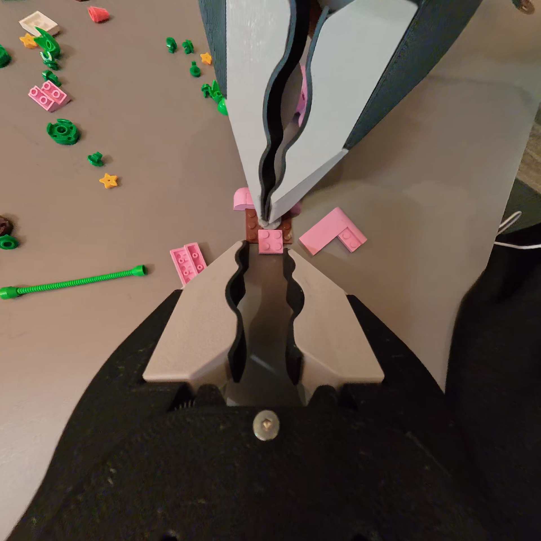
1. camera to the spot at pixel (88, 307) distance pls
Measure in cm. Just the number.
12.8
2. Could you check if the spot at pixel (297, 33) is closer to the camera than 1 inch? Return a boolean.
False
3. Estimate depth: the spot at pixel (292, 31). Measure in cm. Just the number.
7.7
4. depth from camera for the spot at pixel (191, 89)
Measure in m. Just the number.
0.173
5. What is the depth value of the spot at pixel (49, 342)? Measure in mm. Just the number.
121
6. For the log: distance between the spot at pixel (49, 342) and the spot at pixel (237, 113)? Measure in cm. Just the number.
15.1
